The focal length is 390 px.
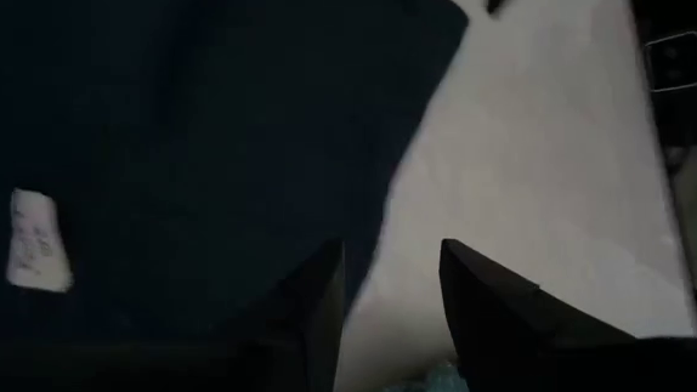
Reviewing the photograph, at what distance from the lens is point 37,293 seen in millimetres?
215

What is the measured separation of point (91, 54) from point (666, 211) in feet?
1.51

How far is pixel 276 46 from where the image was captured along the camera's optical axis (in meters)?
0.24

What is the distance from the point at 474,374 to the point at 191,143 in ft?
0.66

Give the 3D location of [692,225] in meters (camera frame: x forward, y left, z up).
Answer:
(0.356, -0.328, -0.028)

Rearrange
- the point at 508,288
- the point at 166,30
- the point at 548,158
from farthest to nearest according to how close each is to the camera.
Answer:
the point at 548,158
the point at 166,30
the point at 508,288

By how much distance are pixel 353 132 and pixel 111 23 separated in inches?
5.86

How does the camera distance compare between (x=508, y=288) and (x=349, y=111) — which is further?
(x=349, y=111)

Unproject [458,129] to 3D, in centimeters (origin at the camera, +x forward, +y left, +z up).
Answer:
(28.5, -8.1, 4.9)

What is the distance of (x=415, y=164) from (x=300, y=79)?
0.320 ft

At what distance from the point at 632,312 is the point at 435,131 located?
0.846 feet

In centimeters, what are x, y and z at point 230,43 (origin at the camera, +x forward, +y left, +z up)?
(23.3, 7.0, 9.0)

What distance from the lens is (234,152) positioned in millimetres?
239

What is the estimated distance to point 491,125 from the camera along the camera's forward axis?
0.29 m

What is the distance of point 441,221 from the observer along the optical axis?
28.6 centimetres

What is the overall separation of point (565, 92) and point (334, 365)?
310 millimetres

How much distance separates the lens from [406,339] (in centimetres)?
28.5

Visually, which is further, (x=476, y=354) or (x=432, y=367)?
(x=432, y=367)

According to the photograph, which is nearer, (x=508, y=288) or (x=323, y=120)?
(x=508, y=288)

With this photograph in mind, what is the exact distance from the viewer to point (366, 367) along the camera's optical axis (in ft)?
0.91

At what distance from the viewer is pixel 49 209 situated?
21.5 centimetres

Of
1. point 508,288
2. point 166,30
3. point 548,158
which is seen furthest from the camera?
point 548,158

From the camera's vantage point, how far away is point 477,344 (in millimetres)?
81
